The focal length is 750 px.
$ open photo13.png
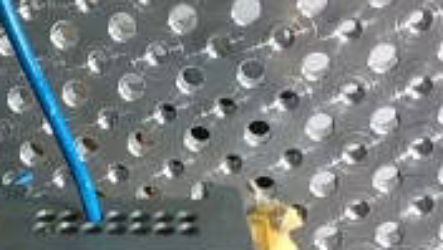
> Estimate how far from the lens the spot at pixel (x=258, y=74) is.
Estimated at 0.250 meters.
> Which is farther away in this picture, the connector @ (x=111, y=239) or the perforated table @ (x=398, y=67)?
That's the perforated table.
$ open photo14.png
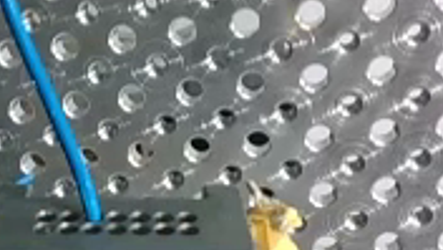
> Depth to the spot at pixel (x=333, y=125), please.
The camera is 0.253 meters from the spot at pixel (x=333, y=125).
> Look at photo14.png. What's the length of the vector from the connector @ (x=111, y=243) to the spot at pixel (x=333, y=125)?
About 0.151 meters apart.
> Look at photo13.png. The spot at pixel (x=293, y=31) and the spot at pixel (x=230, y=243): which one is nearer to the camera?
It looks like the spot at pixel (x=230, y=243) is nearer.
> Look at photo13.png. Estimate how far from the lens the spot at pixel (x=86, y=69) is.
0.252 meters, roughly.
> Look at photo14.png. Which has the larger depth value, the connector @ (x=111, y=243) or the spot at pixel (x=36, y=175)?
the spot at pixel (x=36, y=175)
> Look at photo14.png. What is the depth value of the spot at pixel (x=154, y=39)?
Its depth is about 0.248 meters.
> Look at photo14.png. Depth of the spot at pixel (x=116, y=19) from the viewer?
Roughly 0.247 meters.
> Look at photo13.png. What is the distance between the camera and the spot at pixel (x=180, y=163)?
Somewhere near 0.261 meters.
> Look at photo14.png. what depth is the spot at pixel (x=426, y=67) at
Estimated at 0.246 meters.
